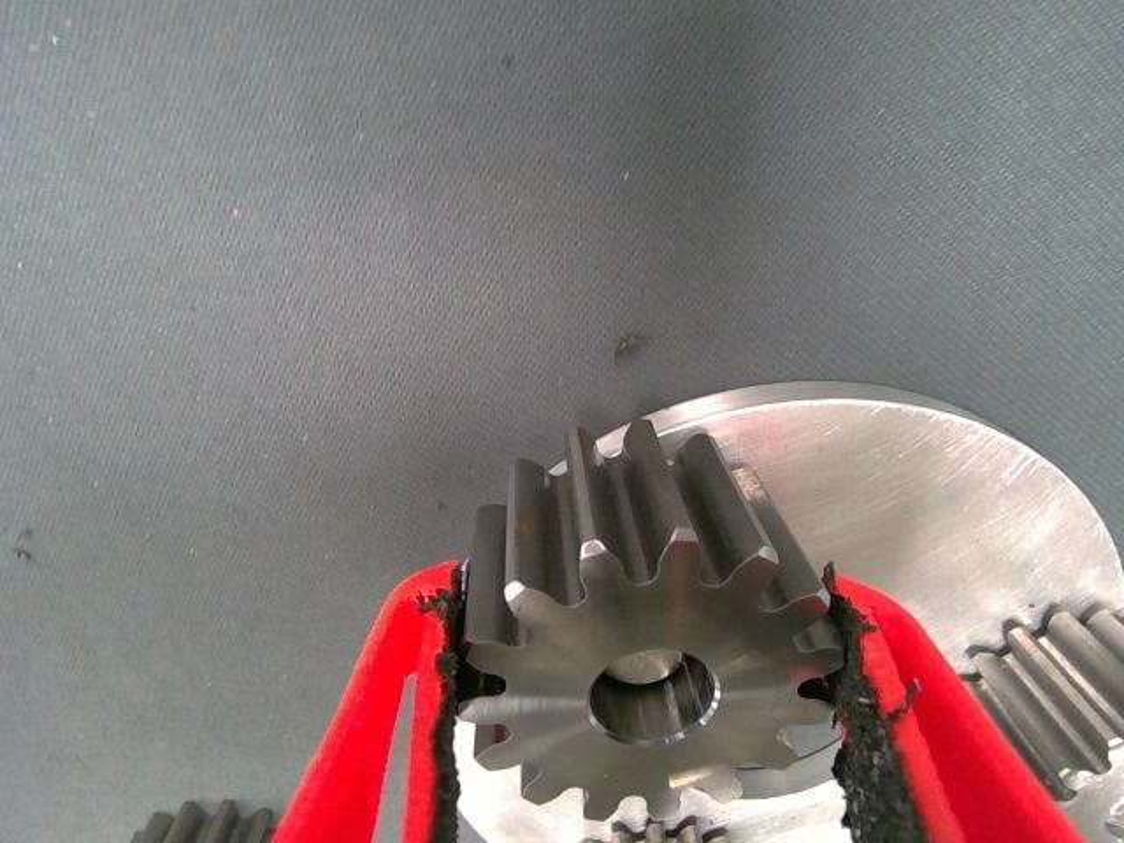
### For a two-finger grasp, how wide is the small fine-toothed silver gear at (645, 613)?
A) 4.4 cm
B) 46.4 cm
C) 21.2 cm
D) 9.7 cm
A

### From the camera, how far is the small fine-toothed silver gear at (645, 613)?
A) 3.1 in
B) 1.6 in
A

